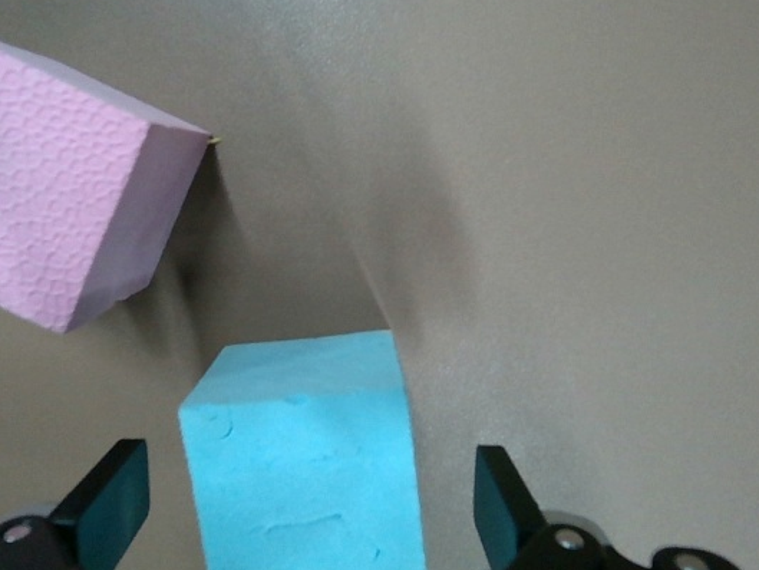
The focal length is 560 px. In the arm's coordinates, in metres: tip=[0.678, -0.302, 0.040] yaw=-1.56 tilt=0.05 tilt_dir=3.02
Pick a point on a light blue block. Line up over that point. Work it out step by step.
Light blue block: at (296, 425)
Where the gripper would land: (312, 473)
Error right in the picture ≈ -0.003 m
Error up in the picture ≈ 0.022 m
Picture right, in the arm's axes = (cos(yaw), sin(yaw)) = (cos(-1.56), sin(-1.56)) = (0.011, -1.000)
Picture up, in the arm's axes = (-sin(yaw), cos(yaw)) = (1.000, 0.011)
Move = error right × picture right + error up × picture up = -0.003 × (0.011, -1.000) + 0.022 × (1.000, 0.011) = (0.022, 0.003) m
New position = tip + move = (0.678, -0.302) + (0.022, 0.003) = (0.700, -0.299) m
Length of the move = √(0.022² + 0.003²) = 0.022 m
Lined up before the move (within 0.02 m)? 0.022 ≥ 0.02, so no
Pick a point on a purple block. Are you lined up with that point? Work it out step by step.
Purple block: at (35, 184)
Where the gripper would land: (312, 473)
Error right in the picture ≈ -0.065 m
Error up in the picture ≈ 0.086 m
Picture right, in the arm's axes = (cos(yaw), sin(yaw)) = (cos(-1.56), sin(-1.56)) = (0.011, -1.000)
Picture up, in the arm's axes = (-sin(yaw), cos(yaw)) = (1.000, 0.011)
Move = error right × picture right + error up × picture up = -0.065 × (0.011, -1.000) + 0.086 × (1.000, 0.011) = (0.085, 0.066) m
New position = tip + move = (0.678, -0.302) + (0.085, 0.066) = (0.763, -0.236) m
Length of the move = √(0.085² + 0.066²) = 0.108 m
Lined up (within 0.02 m)? 0.108 ≥ 0.02, so no
